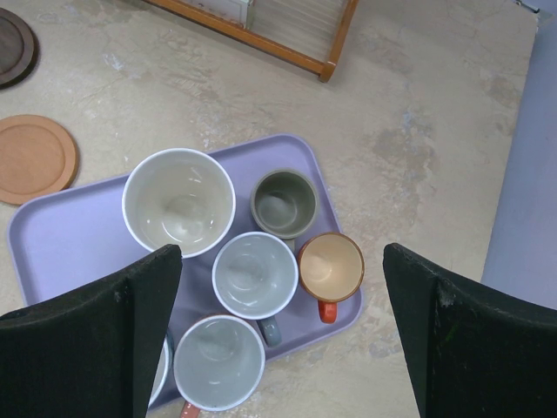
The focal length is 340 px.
If the two vertical halves of the frame changed places, would the part of the lavender tray near (80, 221) be found to the left of the centre line? Answer in JSON.
=> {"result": "no"}
In a 1x2 grid whose cells are indexed by decreasing x, which cell contains the lavender tray near (80, 221), column 0 or column 1? Answer in JSON.
=> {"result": "column 1"}
